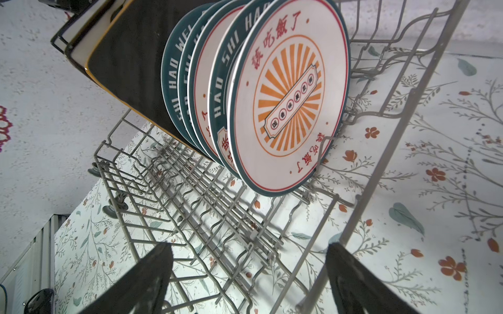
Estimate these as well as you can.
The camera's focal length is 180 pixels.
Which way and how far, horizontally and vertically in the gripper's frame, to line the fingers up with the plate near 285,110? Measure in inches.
1.5 in to the right, then 1.7 in up
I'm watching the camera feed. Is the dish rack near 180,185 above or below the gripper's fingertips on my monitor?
above
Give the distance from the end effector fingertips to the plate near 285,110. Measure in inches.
~5.1 in
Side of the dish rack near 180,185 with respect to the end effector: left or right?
left
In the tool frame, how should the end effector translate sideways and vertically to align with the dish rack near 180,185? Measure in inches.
4.9 in to the left, then 4.3 in down
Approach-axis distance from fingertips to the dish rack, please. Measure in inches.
~8.0 in
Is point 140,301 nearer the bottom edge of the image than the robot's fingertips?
yes
